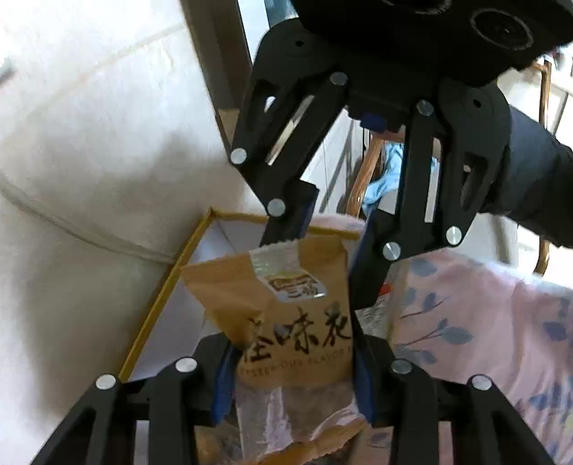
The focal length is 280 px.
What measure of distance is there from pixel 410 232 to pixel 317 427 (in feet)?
0.315

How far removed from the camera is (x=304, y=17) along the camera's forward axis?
0.242 ft

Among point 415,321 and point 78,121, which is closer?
point 78,121

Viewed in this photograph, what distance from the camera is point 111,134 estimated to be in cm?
17.3

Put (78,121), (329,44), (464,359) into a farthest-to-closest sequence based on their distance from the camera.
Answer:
(464,359), (78,121), (329,44)

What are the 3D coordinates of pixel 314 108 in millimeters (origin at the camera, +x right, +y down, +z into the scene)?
(13, -60, 126)

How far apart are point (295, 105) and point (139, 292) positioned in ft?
0.709

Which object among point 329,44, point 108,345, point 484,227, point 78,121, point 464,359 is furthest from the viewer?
point 484,227

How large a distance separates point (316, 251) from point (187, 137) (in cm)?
20.7

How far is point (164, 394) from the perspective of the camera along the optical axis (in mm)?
66

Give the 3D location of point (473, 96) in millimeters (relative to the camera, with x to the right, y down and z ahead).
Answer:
(76, -57, 85)

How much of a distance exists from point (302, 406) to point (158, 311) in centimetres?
20.0

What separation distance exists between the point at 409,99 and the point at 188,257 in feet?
0.835

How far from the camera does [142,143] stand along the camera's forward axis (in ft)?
0.669

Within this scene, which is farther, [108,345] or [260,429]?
[108,345]

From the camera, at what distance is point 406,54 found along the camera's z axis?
0.077 meters

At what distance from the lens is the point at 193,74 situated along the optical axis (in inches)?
8.98

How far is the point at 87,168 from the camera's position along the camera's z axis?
0.529 feet

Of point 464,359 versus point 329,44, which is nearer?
point 329,44

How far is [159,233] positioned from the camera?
0.820ft

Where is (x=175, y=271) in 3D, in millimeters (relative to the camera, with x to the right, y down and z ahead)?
(-115, 39, 268)

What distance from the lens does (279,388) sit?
0.102m
